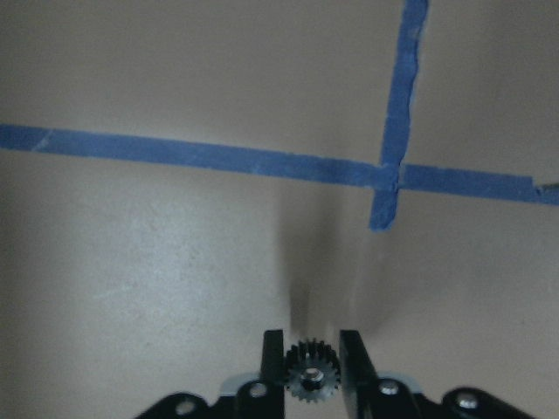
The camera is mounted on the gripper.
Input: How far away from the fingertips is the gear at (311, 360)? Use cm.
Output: 0.9 centimeters
